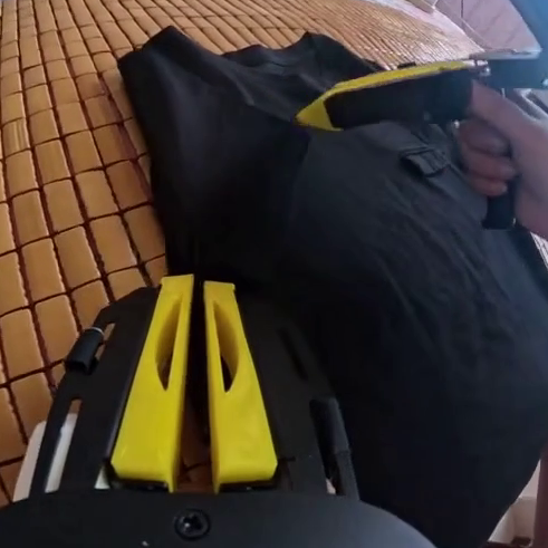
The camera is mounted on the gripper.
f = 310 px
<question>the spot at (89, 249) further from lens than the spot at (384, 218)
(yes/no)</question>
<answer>No</answer>
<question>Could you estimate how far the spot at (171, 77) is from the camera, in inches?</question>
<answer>9.9 in</answer>
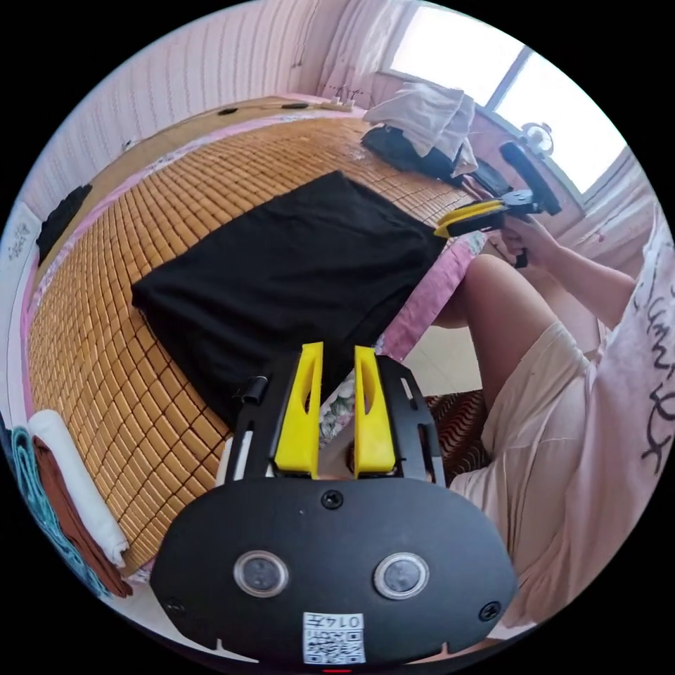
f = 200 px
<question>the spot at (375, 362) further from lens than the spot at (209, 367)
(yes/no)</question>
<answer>No</answer>
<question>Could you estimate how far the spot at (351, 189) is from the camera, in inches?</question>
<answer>15.4 in</answer>
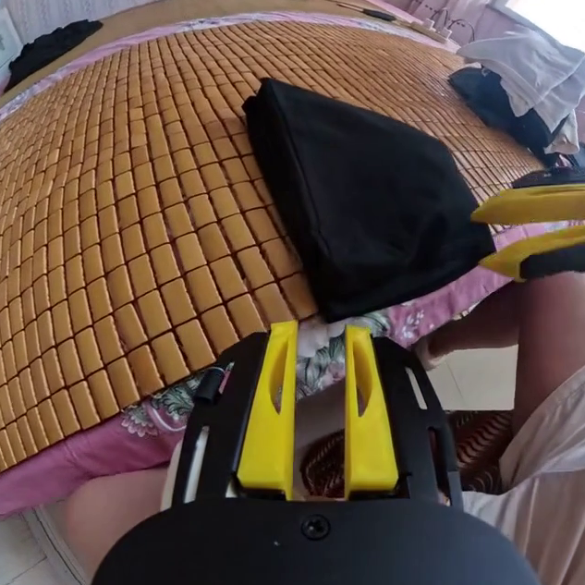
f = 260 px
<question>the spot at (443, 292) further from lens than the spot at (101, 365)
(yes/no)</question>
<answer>Yes</answer>
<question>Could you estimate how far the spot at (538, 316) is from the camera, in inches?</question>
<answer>12.4 in</answer>
